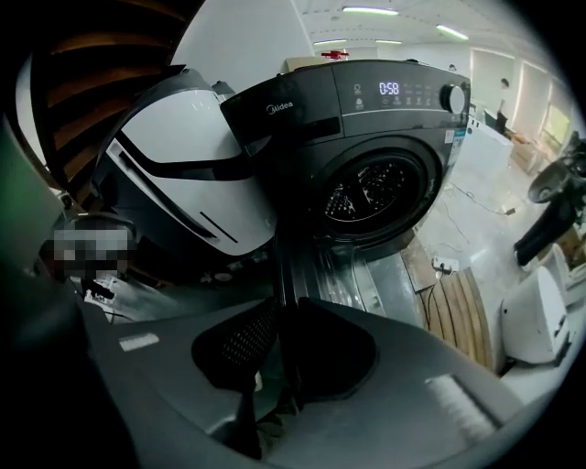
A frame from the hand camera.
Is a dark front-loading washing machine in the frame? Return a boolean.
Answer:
True
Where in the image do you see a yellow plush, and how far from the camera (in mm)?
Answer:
Not in the image.
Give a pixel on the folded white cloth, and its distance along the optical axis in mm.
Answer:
Can't see any folded white cloth.
